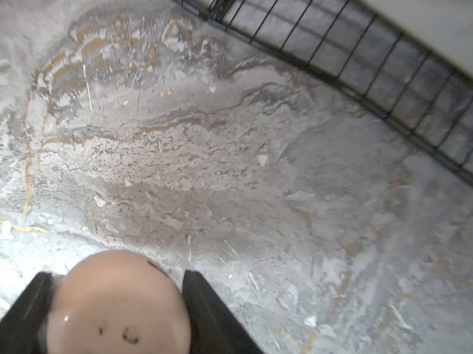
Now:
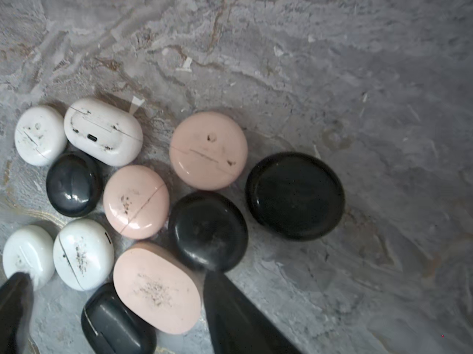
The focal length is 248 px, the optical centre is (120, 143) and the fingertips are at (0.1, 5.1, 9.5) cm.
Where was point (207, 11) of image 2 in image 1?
[14, 161]
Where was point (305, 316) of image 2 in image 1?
out of view
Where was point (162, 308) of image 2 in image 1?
out of view
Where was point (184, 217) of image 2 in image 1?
out of view
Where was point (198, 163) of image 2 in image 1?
out of view
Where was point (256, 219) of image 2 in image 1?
out of view
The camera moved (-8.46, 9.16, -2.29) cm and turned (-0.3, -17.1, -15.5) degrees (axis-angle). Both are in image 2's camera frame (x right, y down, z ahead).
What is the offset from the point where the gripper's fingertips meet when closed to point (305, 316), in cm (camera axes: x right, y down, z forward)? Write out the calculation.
Same point in image 1: out of view, so can't triangulate
Depth ≈ 15.3 cm
Right of the camera ≈ 11.5 cm
Down from the camera ≈ 10.0 cm
From the fingertips = (right, down, depth) - fingertips = (11.5, 10.0, 15.3) - (0.1, 5.1, 9.5) = (11.4, 4.9, 5.8) cm
Would the fingertips close on that exact spot? no
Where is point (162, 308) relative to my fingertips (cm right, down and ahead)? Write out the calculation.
Same point in image 1: out of view, so can't triangulate
Depth ≈ 16.2 cm
Right of the camera ≈ 2.8 cm
Down from the camera ≈ 10.1 cm
From the fingertips = (right, down, depth) - fingertips = (2.8, 10.1, 16.2) - (0.1, 5.1, 9.5) = (2.7, 5.0, 6.7) cm
Would the fingertips close on that exact spot? no
